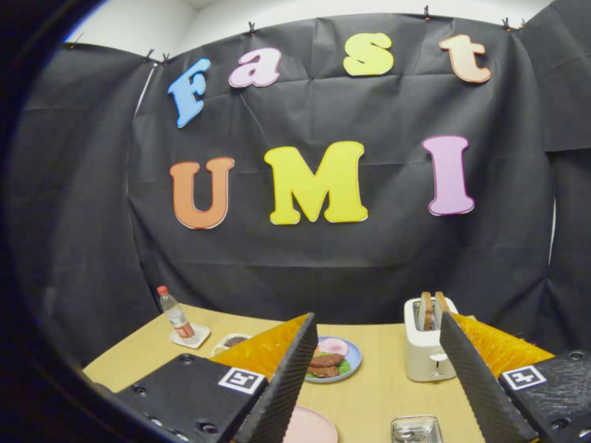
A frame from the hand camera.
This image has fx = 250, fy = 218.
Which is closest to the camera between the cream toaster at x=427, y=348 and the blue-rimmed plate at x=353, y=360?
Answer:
The cream toaster.
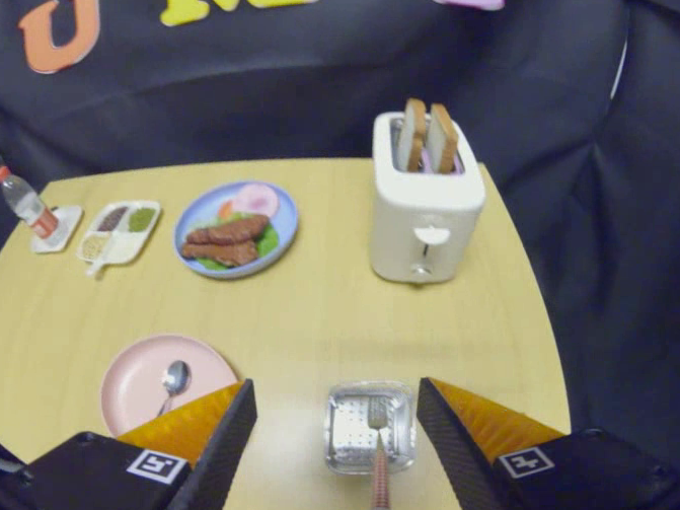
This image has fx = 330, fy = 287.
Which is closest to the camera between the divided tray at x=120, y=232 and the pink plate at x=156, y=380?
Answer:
The pink plate.
